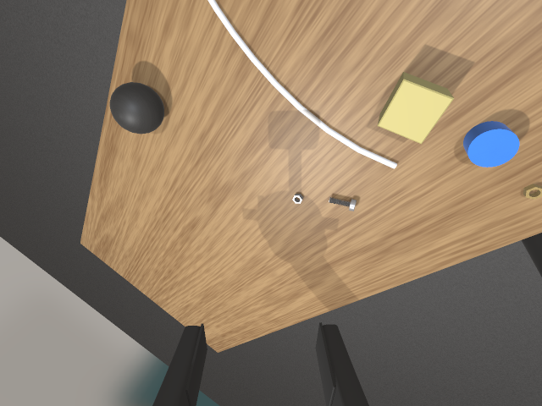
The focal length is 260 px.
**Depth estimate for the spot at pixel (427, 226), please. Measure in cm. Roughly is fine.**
33

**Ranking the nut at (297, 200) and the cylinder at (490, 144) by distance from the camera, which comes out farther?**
nut

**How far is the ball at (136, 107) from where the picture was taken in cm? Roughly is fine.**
33

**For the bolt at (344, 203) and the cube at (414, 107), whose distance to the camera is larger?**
bolt

